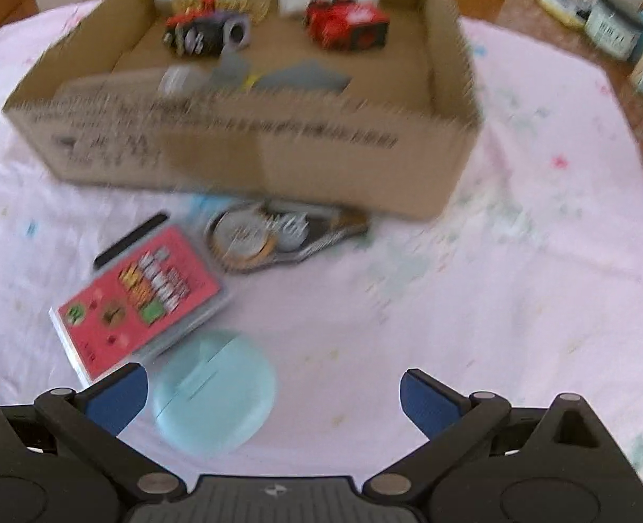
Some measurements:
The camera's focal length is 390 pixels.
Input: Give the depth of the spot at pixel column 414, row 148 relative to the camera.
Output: 16.4 cm
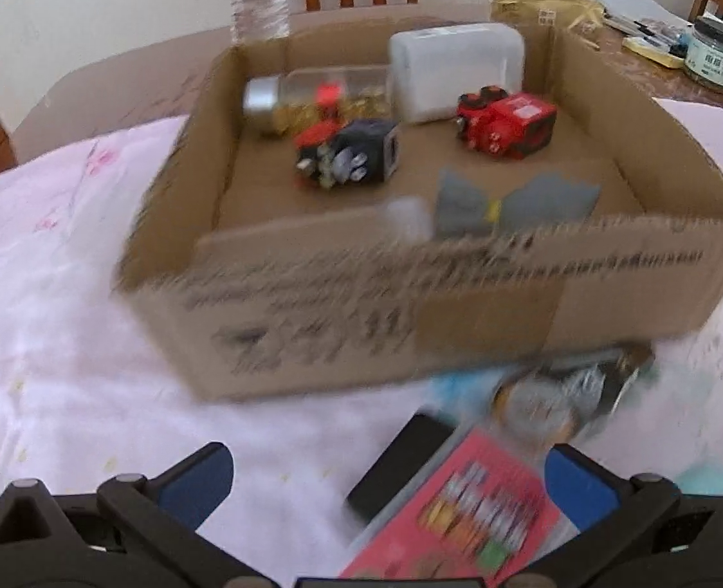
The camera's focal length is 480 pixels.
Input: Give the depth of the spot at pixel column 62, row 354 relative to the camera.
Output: 21.8 cm
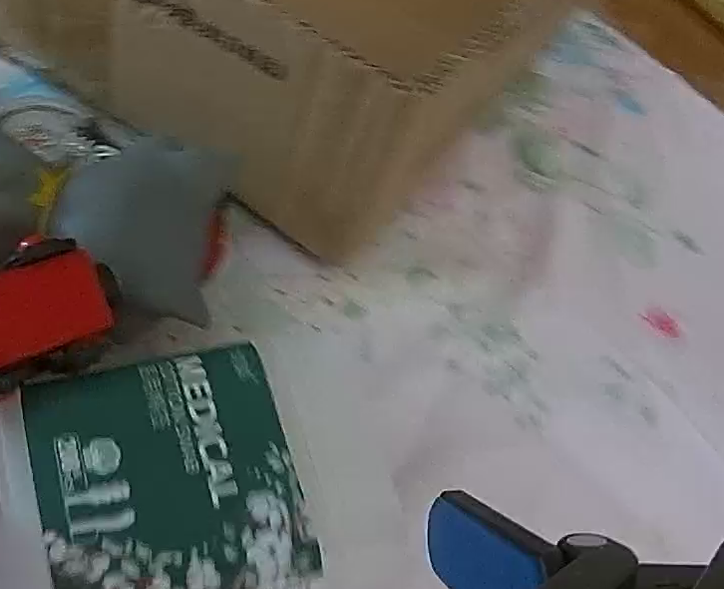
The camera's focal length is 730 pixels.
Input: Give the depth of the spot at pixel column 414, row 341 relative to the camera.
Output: 23.4 cm
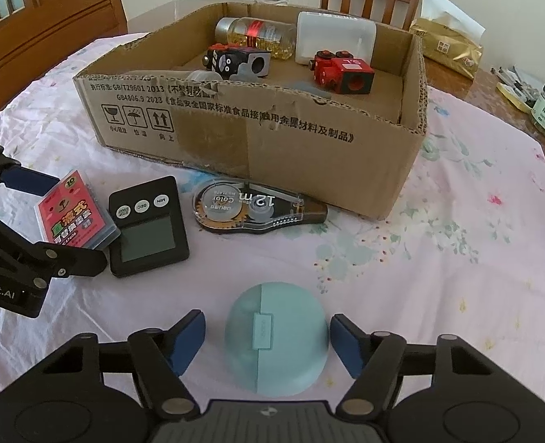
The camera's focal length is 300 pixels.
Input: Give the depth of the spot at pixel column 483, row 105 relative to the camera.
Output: 34.0 cm
